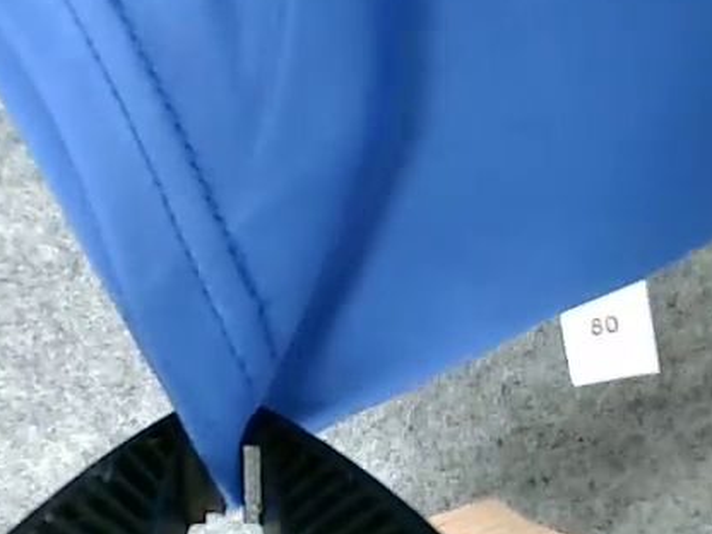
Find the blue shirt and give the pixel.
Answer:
(418,151)

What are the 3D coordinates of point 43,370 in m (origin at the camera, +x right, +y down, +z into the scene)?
(-0.070, 0.023, 0.168)

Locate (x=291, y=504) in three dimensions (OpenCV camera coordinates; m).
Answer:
(-0.009, 0.032, 0.105)

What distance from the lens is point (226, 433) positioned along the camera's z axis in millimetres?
127

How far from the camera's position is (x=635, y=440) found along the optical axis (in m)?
0.20

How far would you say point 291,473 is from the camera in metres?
0.11

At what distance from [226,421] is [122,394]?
53 millimetres

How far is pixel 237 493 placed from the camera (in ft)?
0.40

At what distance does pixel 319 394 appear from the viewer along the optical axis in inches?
6.02

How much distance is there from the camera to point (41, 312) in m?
0.16

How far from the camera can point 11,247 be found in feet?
0.51

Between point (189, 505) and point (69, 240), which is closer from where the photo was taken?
point (189, 505)

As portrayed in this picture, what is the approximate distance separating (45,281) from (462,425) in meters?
0.10

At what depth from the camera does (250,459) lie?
0.399 ft

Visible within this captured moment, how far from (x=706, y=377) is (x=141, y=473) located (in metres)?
0.14

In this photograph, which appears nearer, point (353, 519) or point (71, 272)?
point (353, 519)

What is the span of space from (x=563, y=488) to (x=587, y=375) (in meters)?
0.03

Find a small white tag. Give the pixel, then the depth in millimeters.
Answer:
(606, 331), 184 millimeters

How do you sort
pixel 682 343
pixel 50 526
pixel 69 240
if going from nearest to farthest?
pixel 50 526 → pixel 69 240 → pixel 682 343
